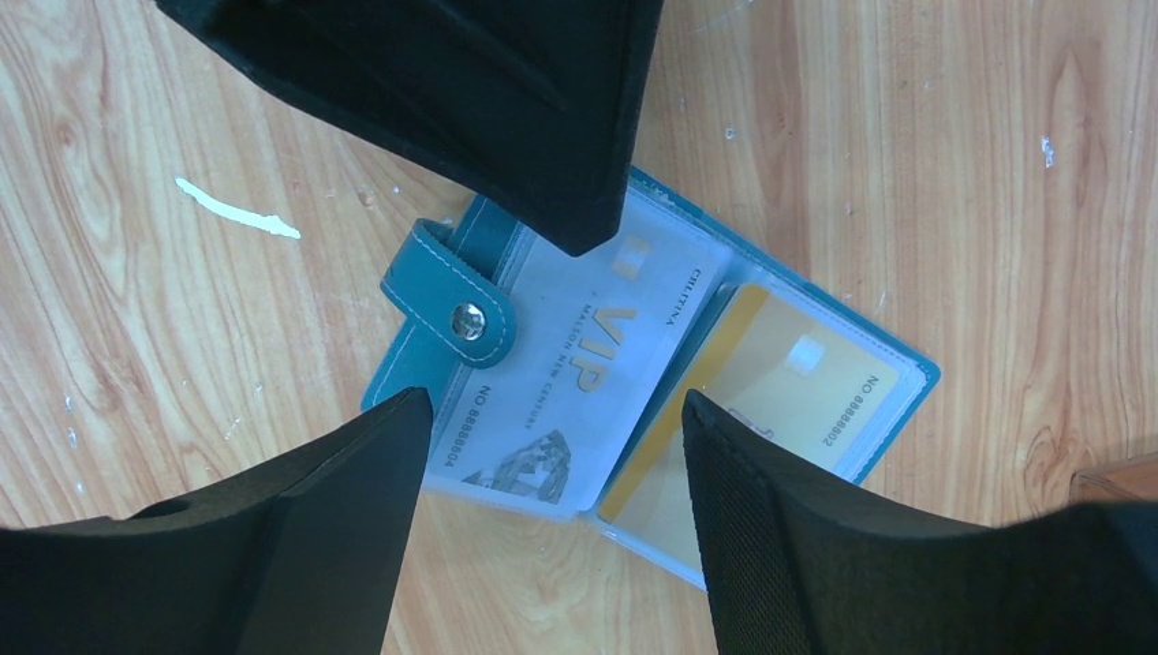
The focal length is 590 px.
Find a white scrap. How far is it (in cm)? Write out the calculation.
Pixel: (239, 217)
Edges: (181, 189), (301, 237)
Size in pixels = sqrt((301 - 181)^2 + (237 - 189)^2) = 129 px
True size ≈ 3.3 cm
Distance = focal length * true size / size in pixels = 590 * 3.3 / 129 = 15.1 cm
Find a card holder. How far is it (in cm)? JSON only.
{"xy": [411, 366], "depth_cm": 16.1}
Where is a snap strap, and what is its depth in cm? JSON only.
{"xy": [456, 307], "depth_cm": 14.6}
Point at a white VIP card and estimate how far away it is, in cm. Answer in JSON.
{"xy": [587, 360], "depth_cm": 16.7}
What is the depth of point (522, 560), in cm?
20.2
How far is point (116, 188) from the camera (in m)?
0.156
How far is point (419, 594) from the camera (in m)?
0.201
